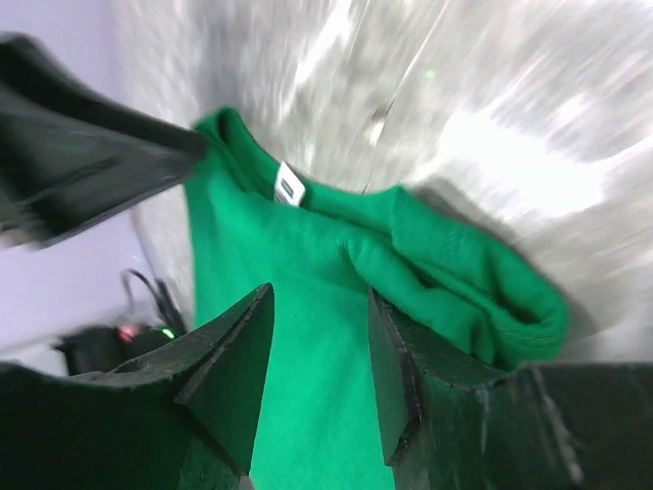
**camera to the cloth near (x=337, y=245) distance pls
Round it.**
It's about 0.15 m away.

